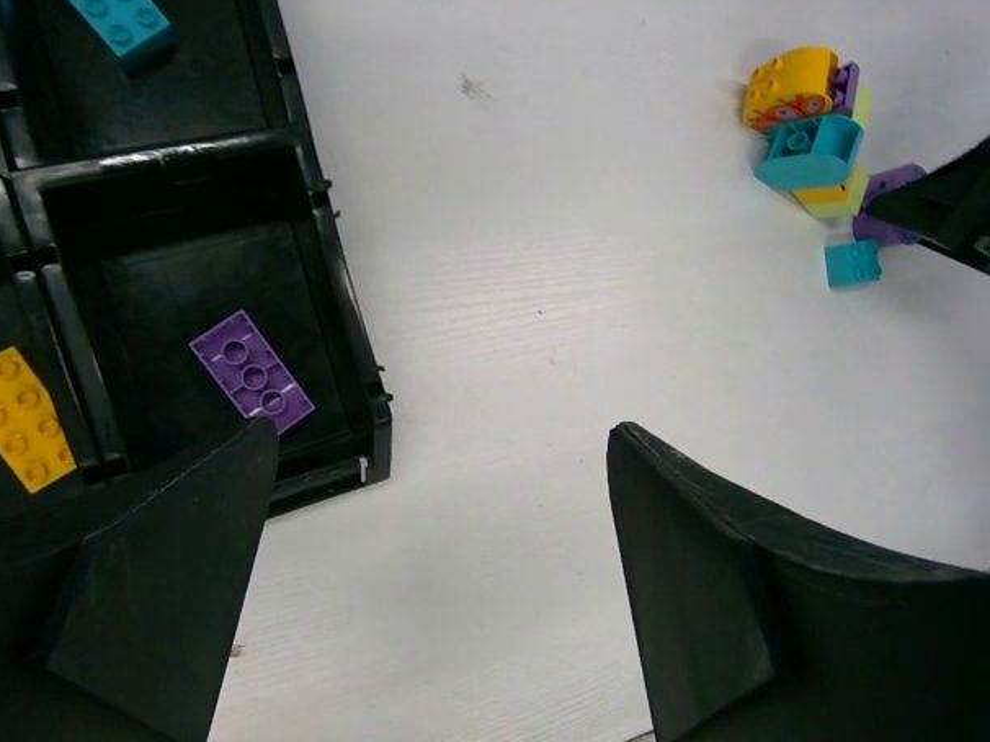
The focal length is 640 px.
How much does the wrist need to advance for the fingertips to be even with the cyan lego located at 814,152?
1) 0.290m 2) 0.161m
1
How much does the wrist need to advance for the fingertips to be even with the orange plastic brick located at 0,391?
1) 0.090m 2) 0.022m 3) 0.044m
1
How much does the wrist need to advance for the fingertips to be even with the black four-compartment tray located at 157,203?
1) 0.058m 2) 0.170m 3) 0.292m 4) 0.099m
2
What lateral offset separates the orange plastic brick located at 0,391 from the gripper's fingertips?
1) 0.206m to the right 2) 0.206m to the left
2
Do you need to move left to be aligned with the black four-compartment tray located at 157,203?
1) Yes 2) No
1
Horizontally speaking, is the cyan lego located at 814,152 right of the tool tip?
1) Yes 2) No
1
